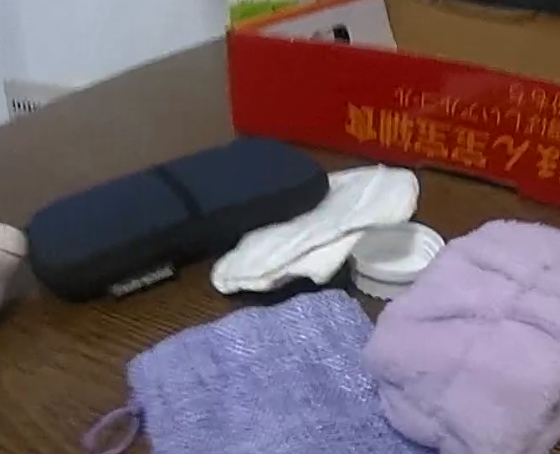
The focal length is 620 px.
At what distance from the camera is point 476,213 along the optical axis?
312 millimetres

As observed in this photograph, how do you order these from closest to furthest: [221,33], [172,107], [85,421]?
[85,421]
[172,107]
[221,33]

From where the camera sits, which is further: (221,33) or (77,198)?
(221,33)

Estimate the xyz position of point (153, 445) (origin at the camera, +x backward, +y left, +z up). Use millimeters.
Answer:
(-166, 37, -60)

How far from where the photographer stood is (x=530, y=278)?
0.530 ft

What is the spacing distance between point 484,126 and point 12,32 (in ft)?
3.869

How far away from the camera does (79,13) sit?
104.7cm

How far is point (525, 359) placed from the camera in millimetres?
142

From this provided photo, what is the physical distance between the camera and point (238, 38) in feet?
1.247

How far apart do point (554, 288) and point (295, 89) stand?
0.249 metres

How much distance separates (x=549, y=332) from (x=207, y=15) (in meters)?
0.830

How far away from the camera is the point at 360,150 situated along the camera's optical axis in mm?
371

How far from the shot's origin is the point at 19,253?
26.1 cm

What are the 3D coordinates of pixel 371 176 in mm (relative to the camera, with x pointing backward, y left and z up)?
(-291, -42, 24)

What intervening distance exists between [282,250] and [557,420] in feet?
0.444

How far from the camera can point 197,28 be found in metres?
0.900

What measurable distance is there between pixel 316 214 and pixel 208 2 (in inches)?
26.94

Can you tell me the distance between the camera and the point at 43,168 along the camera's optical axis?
1.319 ft

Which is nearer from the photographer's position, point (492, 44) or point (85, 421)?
point (85, 421)

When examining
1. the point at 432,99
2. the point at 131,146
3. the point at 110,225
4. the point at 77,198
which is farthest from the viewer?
the point at 131,146

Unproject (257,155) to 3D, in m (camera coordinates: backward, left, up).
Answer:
(-0.312, 0.012, 0.036)

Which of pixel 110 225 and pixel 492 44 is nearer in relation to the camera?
pixel 110 225

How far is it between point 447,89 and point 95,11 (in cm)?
87.3
